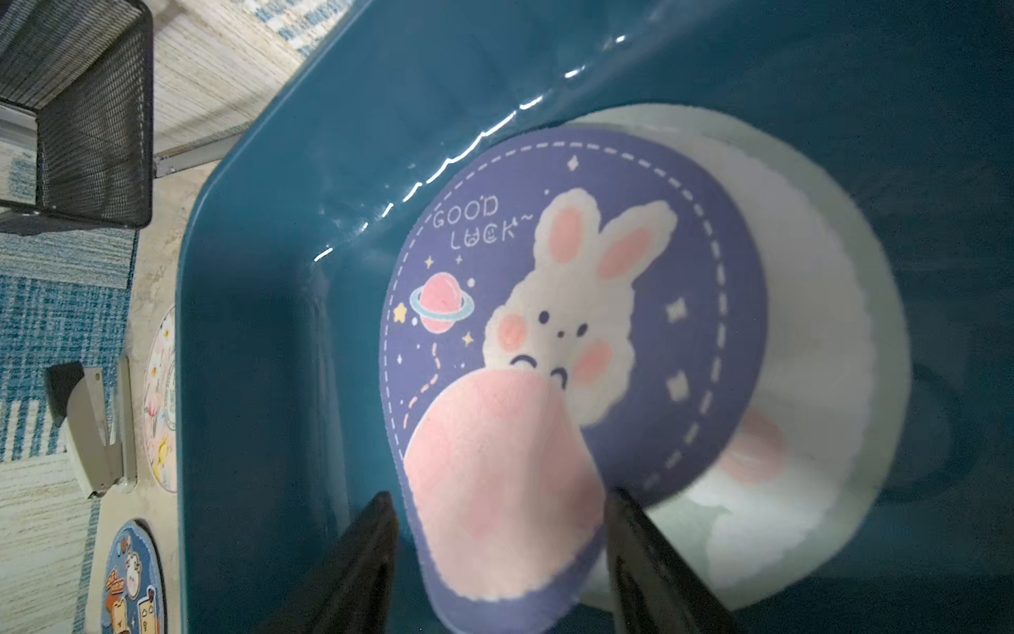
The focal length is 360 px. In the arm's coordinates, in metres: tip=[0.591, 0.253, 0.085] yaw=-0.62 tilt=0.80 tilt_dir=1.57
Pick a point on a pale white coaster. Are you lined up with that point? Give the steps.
Pale white coaster: at (824, 328)
Where the gripper would land if lowered straight down: (567, 475)
Gap right in the image ≈ 0.081 m
Gap up in the image ≈ 0.049 m
Image right, in the arm's axes = (cos(yaw), sin(yaw)) = (cos(-0.62), sin(-0.62)) = (0.814, -0.581)
Image up, in the arm's axes = (-sin(yaw), cos(yaw)) = (0.581, 0.814)
Move = gap right · image right + gap up · image up = 0.081 · (0.814, -0.581) + 0.049 · (0.581, 0.814) = (0.094, -0.007) m
Goal = tip + move = (0.591, 0.253) + (0.094, -0.007) = (0.685, 0.246) m
Length of the move = √(0.094² + (-0.007)²) = 0.094 m
Lined up (within 0.02 m)? 0.094 ≥ 0.02, so no
